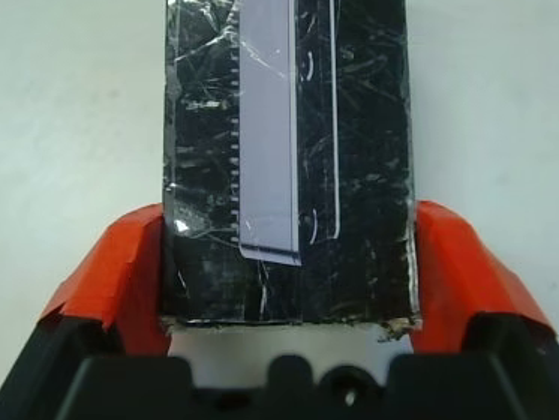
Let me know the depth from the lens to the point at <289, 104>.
Approx. 4 in.
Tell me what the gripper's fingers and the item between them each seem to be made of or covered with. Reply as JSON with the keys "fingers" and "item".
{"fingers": "black parts covered with red-orange tape or a similar material", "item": "cardboard with a glossy printed surface"}
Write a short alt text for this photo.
Worn black box between gripper fingers
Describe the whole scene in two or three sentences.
A scuffed black box with a grey and white printed picture sits between two red-orange gripper fingers. The black body of the gripper runs along the bottom of the view. The background is a plain, pale surface.
